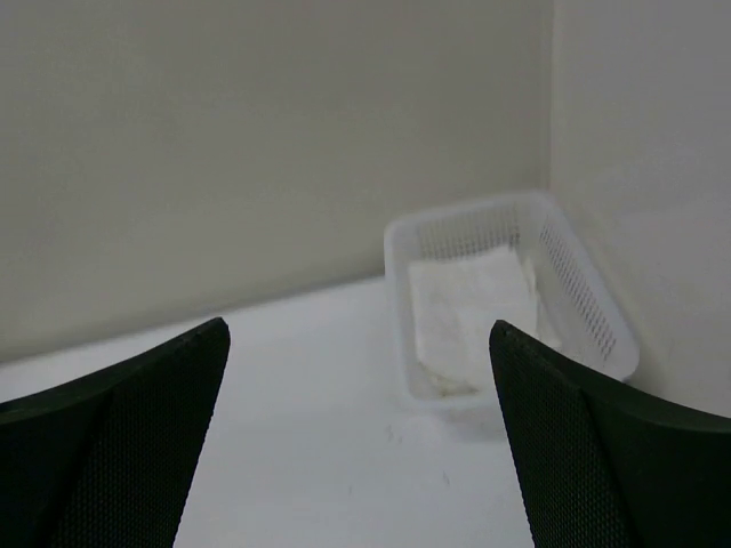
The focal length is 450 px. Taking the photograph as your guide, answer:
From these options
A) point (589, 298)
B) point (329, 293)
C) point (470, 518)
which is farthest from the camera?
point (329, 293)

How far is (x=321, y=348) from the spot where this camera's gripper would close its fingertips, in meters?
0.554

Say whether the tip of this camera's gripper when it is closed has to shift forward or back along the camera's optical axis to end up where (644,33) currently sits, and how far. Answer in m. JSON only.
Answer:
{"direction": "forward", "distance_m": 0.232}

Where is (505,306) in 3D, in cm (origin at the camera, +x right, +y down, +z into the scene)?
(18.8, 5.2, 64.9)

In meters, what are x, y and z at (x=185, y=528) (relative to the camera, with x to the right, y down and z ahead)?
(-0.236, 0.319, 0.550)

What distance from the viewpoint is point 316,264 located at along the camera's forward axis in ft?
2.648

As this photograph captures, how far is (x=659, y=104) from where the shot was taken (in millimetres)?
385

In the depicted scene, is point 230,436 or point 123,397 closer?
point 123,397

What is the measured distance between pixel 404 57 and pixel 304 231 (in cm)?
31.8

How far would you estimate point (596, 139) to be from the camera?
51.8 cm

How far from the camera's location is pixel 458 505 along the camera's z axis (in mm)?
493

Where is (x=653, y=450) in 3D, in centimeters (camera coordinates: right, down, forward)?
(3.8, 2.5, 6.1)

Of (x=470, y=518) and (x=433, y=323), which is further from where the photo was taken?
(x=433, y=323)

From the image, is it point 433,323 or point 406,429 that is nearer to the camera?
point 406,429

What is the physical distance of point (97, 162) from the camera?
62.8 cm

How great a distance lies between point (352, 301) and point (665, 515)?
68.4 centimetres

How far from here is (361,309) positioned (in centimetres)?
72.4

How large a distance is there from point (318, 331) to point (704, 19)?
0.584 metres

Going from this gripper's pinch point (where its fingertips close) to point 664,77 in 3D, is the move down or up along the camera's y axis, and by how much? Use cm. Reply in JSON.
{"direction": "up", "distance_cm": 18.0}

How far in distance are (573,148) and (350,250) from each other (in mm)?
389

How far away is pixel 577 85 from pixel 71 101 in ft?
2.062

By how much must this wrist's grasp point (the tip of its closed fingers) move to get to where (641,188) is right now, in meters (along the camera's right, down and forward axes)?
(0.274, -0.102, 0.300)

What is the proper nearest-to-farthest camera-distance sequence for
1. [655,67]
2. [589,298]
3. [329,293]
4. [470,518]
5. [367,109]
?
[655,67] → [470,518] → [589,298] → [367,109] → [329,293]

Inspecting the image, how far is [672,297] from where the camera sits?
43.9 centimetres

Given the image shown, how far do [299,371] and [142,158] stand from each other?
38.0 centimetres

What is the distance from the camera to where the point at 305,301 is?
76.7cm

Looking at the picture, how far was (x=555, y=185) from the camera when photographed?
68.2cm
